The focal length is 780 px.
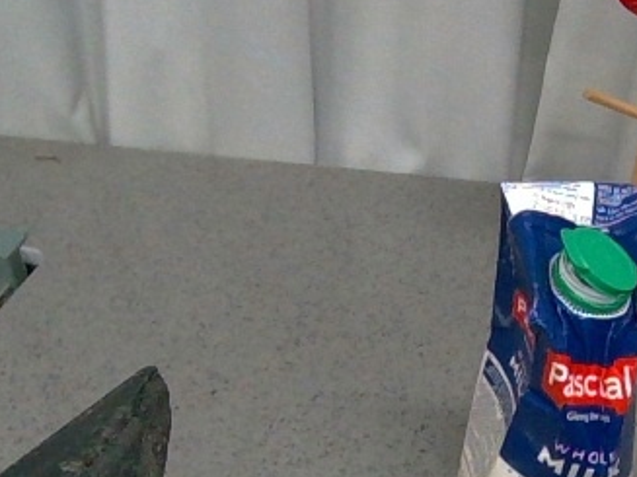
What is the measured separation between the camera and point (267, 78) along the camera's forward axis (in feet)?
2.34

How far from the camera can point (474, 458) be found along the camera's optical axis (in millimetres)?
388

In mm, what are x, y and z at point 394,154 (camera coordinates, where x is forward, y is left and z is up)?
(733, -73, 79)

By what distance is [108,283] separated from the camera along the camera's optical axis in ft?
1.96

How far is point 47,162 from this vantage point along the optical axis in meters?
0.76

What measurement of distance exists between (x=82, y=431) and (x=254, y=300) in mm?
488

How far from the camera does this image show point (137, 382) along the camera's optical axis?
9.7cm

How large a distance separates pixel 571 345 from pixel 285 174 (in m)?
0.49

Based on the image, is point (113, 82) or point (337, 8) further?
point (113, 82)

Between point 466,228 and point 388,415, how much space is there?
229 mm

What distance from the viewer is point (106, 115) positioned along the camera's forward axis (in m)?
0.78

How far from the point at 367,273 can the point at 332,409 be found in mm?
148

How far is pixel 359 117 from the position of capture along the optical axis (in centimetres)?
72.3

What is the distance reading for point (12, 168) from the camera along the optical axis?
2.464ft

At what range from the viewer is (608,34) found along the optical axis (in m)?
0.61

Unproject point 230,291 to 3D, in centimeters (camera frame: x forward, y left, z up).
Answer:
(58.7, 6.3, -3.9)

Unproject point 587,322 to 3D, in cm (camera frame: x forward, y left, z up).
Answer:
(27.3, -9.8, -3.0)

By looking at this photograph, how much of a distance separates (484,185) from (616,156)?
4.82 inches

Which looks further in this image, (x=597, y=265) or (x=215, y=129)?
(x=215, y=129)

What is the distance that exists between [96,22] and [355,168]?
0.27 metres

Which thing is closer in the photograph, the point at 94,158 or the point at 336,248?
the point at 336,248

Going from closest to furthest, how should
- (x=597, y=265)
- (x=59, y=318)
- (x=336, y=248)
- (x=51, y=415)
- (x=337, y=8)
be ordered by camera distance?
(x=597, y=265), (x=51, y=415), (x=59, y=318), (x=336, y=248), (x=337, y=8)

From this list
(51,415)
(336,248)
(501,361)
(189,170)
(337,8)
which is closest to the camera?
(501,361)
